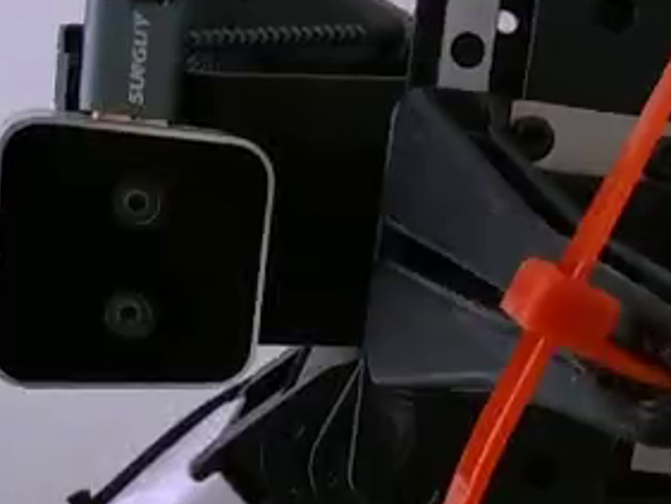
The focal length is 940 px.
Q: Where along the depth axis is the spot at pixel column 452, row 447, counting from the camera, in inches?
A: About 6.3 inches.
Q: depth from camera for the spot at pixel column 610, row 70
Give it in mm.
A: About 152 millimetres.
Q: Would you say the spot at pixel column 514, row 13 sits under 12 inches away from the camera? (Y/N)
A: Y.
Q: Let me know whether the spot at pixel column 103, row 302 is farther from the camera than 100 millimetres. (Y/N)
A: Y.
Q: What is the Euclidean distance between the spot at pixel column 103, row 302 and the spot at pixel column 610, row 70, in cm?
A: About 8.9 centimetres.
